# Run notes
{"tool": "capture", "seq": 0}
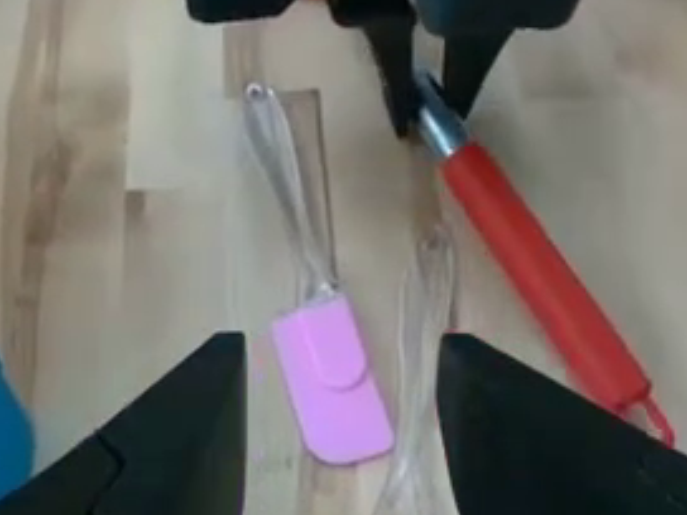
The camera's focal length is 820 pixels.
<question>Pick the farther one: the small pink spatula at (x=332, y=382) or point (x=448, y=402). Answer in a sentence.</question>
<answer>My answer is the small pink spatula at (x=332, y=382).</answer>
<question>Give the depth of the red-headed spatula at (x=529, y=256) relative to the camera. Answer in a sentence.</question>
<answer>It's about 12.1 in away.</answer>
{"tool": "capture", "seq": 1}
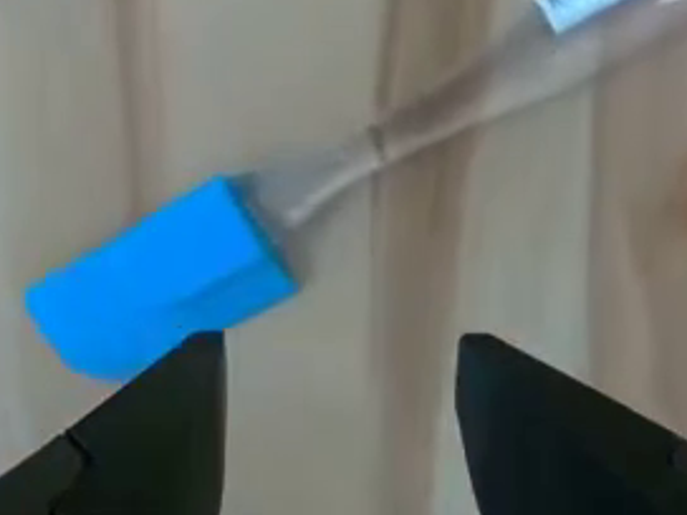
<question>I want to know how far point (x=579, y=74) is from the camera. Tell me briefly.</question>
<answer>Close to 6.7 in.</answer>
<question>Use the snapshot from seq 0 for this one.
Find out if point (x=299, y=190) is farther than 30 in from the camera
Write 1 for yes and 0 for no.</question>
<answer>0</answer>
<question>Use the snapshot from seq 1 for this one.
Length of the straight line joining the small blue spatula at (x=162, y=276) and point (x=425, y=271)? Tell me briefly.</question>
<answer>About 2.3 in apart.</answer>
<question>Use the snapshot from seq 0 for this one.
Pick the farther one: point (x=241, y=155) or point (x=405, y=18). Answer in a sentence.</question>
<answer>The more distant is point (x=241, y=155).</answer>
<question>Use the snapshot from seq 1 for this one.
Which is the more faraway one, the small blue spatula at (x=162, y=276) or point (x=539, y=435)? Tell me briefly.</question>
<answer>Farther: the small blue spatula at (x=162, y=276)</answer>
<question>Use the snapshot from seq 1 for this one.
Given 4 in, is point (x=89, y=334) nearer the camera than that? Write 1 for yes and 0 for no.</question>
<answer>0</answer>
